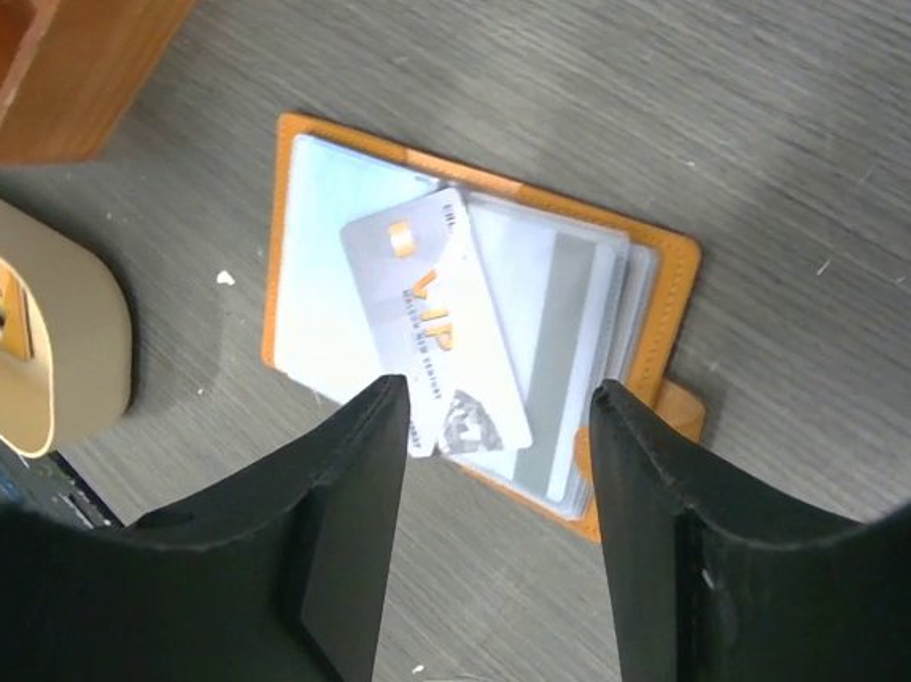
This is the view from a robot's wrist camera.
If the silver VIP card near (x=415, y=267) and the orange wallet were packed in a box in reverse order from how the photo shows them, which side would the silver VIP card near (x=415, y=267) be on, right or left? right
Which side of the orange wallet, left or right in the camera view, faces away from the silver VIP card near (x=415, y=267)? right
